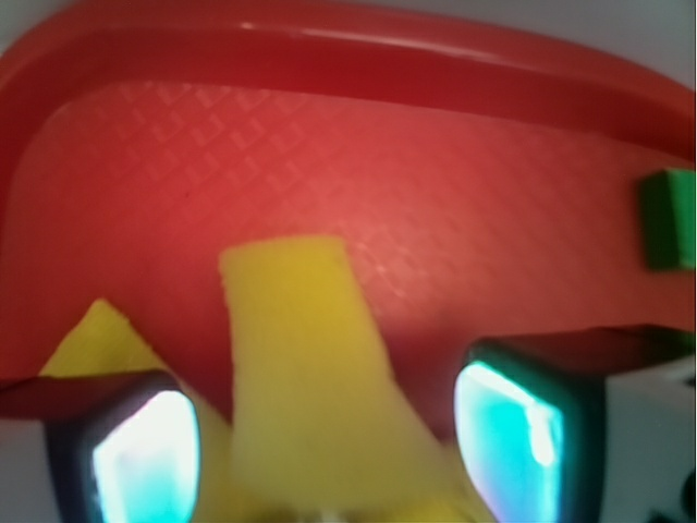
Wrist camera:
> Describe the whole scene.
A red container with a textured floor and a raised rim holds soft-looking yellow pieces, with a green block at the right edge. Two dark gripper fingers with glowing blue-green pads reach in from the lower corners. A plain grey area shows beyond the rim at the top.
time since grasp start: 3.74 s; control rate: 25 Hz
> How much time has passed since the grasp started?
3.74 s
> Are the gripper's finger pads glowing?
Yes, both finger pads are glowing.
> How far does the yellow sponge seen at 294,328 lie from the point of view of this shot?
around 102 millimetres
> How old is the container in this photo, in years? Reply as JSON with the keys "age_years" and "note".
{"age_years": null, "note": "The container's age can't be told from the photo."}
